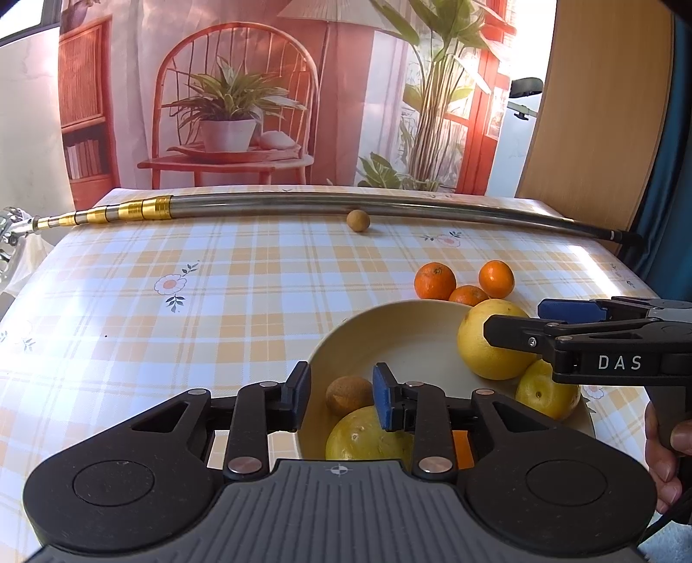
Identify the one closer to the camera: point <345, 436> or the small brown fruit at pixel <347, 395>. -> point <345, 436>
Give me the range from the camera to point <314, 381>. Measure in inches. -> 7.0 in
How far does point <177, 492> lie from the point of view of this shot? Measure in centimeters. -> 4.7 cm
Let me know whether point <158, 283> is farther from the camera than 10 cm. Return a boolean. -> true
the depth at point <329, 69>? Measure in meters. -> 0.626 m
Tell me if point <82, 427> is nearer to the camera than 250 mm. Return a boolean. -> true
